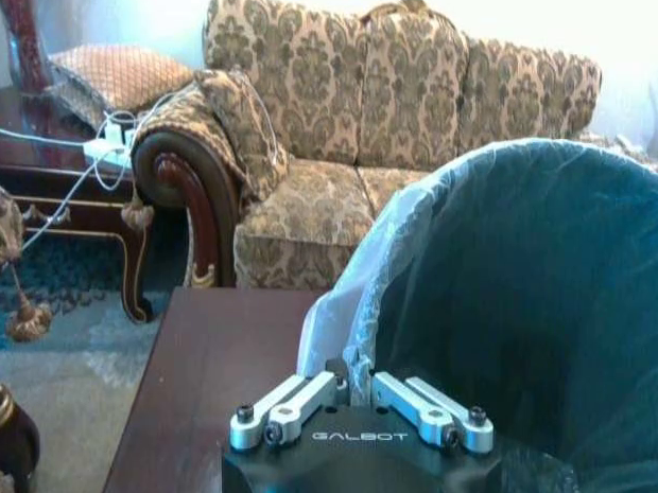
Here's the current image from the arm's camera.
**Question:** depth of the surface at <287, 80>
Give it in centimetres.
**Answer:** Its depth is about 158.9 centimetres.

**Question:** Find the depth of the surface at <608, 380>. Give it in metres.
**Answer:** The surface at <608, 380> sits about 0.263 metres away.

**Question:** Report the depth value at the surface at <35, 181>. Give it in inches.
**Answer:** Approximately 47.2 inches.

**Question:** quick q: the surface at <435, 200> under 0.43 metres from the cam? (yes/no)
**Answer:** yes

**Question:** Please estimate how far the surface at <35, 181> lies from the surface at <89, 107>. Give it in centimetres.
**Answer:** It's about 32.4 centimetres.

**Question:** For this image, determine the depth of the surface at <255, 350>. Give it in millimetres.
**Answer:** The depth is 674 millimetres.

